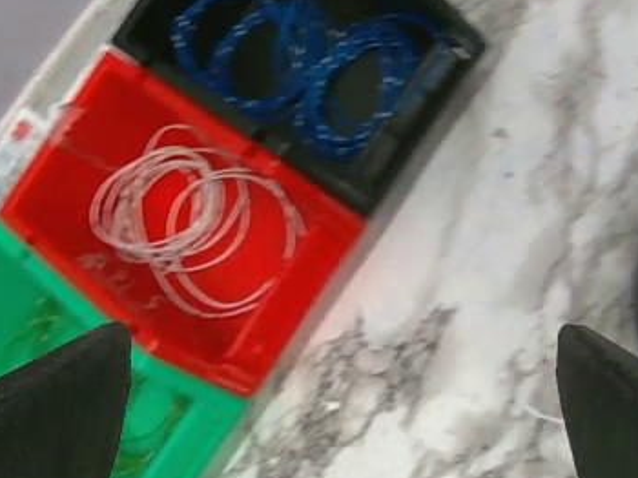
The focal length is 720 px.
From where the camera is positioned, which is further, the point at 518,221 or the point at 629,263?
the point at 518,221

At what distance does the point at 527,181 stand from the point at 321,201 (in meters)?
0.118

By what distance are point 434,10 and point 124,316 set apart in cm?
23.0

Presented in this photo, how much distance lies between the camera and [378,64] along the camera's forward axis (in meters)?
0.441

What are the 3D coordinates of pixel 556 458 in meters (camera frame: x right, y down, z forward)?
(0.125, 0.115, 0.364)

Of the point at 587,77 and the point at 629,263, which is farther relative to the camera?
the point at 587,77

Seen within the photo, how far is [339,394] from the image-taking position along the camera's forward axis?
41.6 cm

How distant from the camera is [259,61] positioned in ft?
1.559

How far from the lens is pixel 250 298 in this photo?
439 mm

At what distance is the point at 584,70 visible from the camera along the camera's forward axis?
39.8cm

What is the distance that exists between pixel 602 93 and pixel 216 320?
0.264 metres

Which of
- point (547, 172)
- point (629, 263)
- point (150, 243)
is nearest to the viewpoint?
point (629, 263)

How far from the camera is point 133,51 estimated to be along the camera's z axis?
41.9 centimetres

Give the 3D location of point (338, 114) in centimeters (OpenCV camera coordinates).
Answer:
(1.2, -7.7, 44.5)

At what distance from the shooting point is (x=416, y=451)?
39.3 centimetres

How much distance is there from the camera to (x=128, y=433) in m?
0.458

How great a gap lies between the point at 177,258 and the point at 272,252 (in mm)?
65

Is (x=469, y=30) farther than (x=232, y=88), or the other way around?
(x=232, y=88)

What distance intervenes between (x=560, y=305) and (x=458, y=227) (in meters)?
0.073

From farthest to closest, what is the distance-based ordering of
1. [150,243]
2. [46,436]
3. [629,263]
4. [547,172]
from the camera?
[150,243], [547,172], [629,263], [46,436]

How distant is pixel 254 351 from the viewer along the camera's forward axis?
399 mm

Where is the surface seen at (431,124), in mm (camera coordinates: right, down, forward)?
(63, -63, 396)

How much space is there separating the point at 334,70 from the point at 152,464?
10.09 inches
